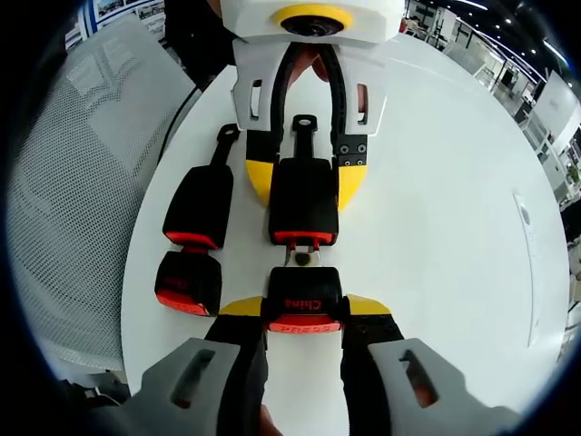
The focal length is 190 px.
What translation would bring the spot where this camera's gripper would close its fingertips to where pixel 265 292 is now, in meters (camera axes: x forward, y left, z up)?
(0.009, 0.027, 0.005)

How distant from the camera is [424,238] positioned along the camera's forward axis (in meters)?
0.154

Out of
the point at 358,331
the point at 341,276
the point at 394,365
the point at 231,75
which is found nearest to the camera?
the point at 394,365

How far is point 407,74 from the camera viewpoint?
31.2 cm

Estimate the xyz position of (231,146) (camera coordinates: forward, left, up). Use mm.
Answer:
(195, 72, 79)

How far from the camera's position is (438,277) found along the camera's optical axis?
0.452ft

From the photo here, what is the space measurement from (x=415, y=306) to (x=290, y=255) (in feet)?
0.383

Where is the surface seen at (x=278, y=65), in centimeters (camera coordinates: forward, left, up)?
(8.2, 1.0, 8.4)

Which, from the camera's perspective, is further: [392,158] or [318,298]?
[392,158]

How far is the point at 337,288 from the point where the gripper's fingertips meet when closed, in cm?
3.0

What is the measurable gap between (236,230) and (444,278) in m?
0.198

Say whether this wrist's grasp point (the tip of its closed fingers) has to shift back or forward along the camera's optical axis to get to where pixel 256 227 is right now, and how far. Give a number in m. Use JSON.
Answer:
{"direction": "forward", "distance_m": 0.032}

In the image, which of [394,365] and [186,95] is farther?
[186,95]

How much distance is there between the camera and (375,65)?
0.077 m

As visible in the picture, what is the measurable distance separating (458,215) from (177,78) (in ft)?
1.481

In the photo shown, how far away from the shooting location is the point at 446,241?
152 mm

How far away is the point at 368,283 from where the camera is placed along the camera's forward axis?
0.455 ft

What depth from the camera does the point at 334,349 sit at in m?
0.117

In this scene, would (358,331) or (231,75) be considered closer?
(358,331)

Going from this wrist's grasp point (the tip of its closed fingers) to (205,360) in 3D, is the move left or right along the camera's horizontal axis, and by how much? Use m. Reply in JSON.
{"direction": "left", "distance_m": 0.038}

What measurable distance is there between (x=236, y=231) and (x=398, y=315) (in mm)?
153

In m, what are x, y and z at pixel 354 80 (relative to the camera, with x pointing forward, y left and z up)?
(0.084, -0.032, 0.077)

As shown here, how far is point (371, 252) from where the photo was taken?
14.9 cm

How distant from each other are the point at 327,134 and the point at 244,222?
5.34 inches

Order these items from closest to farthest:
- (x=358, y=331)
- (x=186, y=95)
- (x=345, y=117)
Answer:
1. (x=358, y=331)
2. (x=345, y=117)
3. (x=186, y=95)

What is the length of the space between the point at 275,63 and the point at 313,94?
19.6cm

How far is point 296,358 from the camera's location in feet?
0.375
